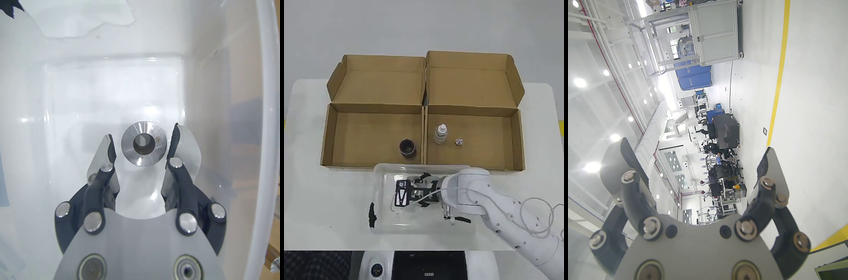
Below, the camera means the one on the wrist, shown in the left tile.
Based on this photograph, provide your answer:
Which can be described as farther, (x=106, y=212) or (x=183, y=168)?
(x=183, y=168)

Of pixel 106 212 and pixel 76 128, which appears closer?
pixel 106 212

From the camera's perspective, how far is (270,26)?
5.2 centimetres

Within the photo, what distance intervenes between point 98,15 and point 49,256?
30.9cm

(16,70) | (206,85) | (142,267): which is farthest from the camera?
(16,70)

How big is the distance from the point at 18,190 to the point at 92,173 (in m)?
0.145

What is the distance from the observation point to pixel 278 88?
5.4 cm

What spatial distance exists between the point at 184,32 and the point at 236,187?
136 millimetres

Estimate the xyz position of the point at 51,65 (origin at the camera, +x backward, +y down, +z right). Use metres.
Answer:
(-0.146, -0.089, -0.106)

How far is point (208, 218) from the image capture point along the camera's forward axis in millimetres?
65

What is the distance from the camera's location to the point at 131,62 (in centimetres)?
14.5

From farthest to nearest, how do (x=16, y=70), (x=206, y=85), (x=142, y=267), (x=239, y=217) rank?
(x=16, y=70) → (x=206, y=85) → (x=239, y=217) → (x=142, y=267)

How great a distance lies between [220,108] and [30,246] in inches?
11.39

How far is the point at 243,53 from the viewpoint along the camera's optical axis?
6.7 cm

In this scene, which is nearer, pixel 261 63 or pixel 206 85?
pixel 261 63

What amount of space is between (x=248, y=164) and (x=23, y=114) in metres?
0.225

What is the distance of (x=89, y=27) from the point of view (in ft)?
0.397

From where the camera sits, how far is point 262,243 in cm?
6.4

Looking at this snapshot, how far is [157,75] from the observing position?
147 millimetres

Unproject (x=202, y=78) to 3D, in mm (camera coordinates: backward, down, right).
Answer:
(-119, -61, 62)

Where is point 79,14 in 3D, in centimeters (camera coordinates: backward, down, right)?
(-11.9, -12.9, -6.3)

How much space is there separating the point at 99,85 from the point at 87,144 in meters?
0.072

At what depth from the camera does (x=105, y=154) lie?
0.103 m
